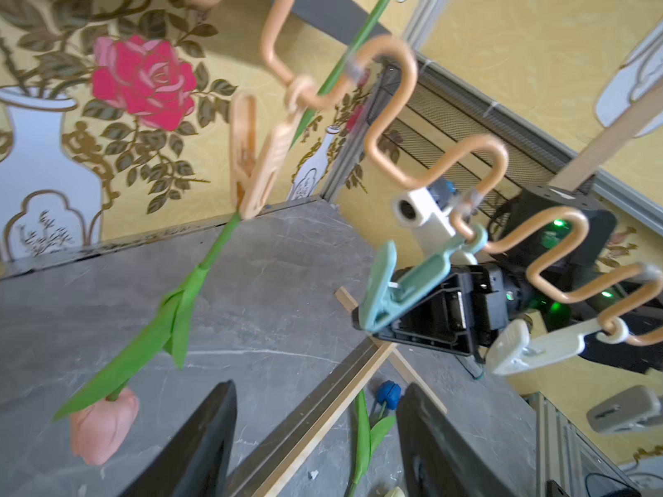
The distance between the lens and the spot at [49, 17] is two hundred thirty-two millimetres.
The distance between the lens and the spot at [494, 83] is six hundred twenty millimetres.
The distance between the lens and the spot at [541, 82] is five hundred eighty-two millimetres.
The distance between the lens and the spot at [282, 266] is five hundred sixty-eight millimetres.
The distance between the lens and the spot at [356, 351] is five hundred seventeen millimetres.
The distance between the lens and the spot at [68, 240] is three hundred seventy-five millimetres.
